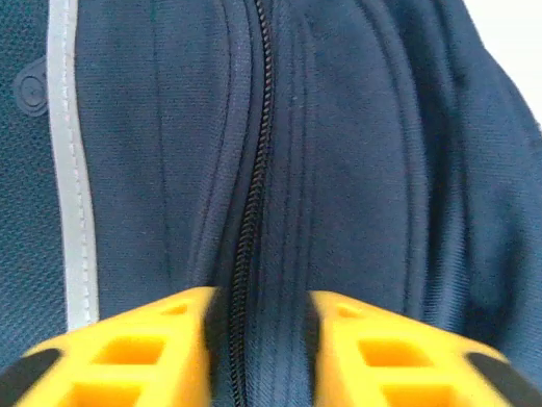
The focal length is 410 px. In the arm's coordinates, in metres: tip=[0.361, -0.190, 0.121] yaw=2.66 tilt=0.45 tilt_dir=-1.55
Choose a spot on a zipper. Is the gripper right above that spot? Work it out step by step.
Zipper: pixel (249, 232)
Going straight down, the gripper lands at: (278, 281)
Gap right in the image ≈ -0.007 m
Gap up in the image ≈ 0.014 m
Image right, in the arm's axes = (cos(yaw), sin(yaw)) = (cos(2.66), sin(2.66)) = (-0.886, 0.463)
Image up, in the arm's axes = (-sin(yaw), cos(yaw)) = (-0.463, -0.886)
Move = gap right × image right + gap up × image up = -0.007 × (-0.886, 0.463) + 0.014 × (-0.463, -0.886) = (0.000, -0.016) m
New position = tip + move = (0.361, -0.190) + (0.000, -0.016) = (0.361, -0.206) m
Distance to move = √(0.000² + (-0.016)²) = 0.016 m
Lined up (within 0.02 m)? 0.016 < 0.02, so yes
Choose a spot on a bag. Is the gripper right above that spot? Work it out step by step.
Bag: pixel (256, 102)
Going straight down, the gripper lands at: (278, 281)
Gap right in the image ≈ -0.006 m
Gap up in the image ≈ 0.049 m
Image right, in the arm's axes = (cos(yaw), sin(yaw)) = (cos(2.66), sin(2.66)) = (-0.886, 0.463)
Image up, in the arm's axes = (-sin(yaw), cos(yaw)) = (-0.463, -0.886)
Move = gap right × image right + gap up × image up = -0.006 × (-0.886, 0.463) + 0.049 × (-0.463, -0.886) = (-0.017, -0.046) m
New position = tip + move = (0.361, -0.190) + (-0.017, -0.046) = (0.344, -0.236) m
Distance to move = √((-0.017)² + (-0.046)²) = 0.049 m
Lined up (within 0.02 m)? 0.049 ≥ 0.02, so no
